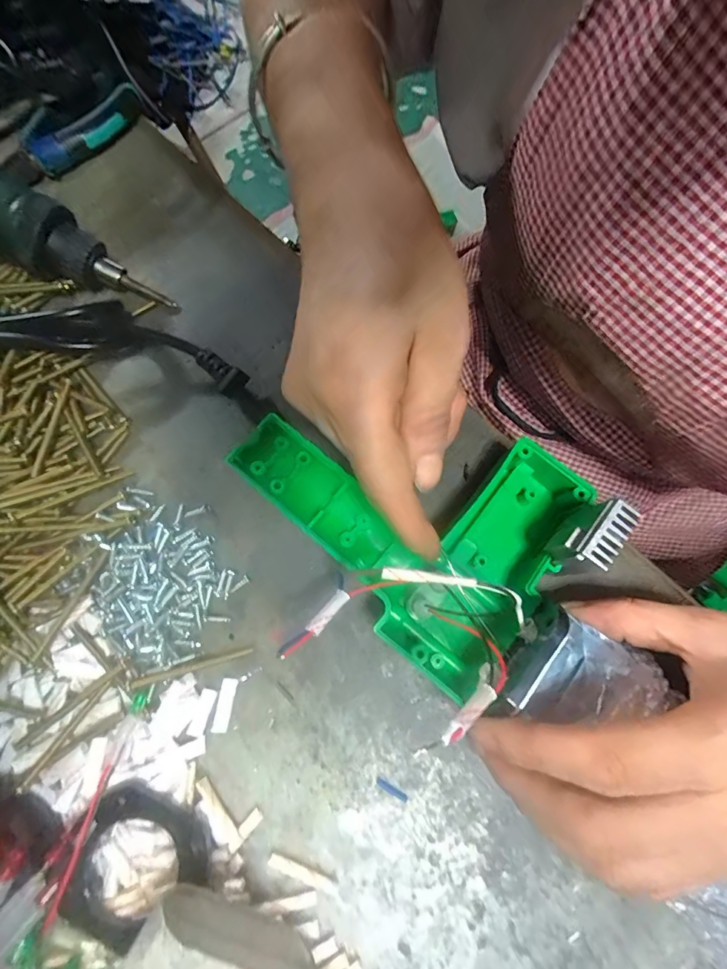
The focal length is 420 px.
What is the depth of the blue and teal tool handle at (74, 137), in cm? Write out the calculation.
Opposite edges: (27, 154), (135, 90)
Physical size ≈ 9.1 cm
Apparent size = √((135 − 27)² + (154 − 90)²) = 126 px
Depth = focal length × physical size ÷ apparent size = 420 × 9.1 ÷ 126 = 30.3 cm
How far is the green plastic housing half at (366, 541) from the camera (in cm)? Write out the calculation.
Opposite edges: (257, 425), (516, 640)
Physical size ≈ 16.4 cm
Apparent size = √((516 − 257)² + (640 − 425)²) = 337 px
Depth = focal length × physical size ÷ apparent size = 420 × 16.4 ÷ 337 = 20.4 cm
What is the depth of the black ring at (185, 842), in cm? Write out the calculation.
Opposite edges: (177, 803), (99, 942)
Physical size ≈ 6.3 cm
Apparent size = √((177 − 99)² + (942 − 803)²) = 159 px
Depth = focal length × physical size ÷ apparent size = 420 × 6.3 ÷ 159 = 16.6 cm
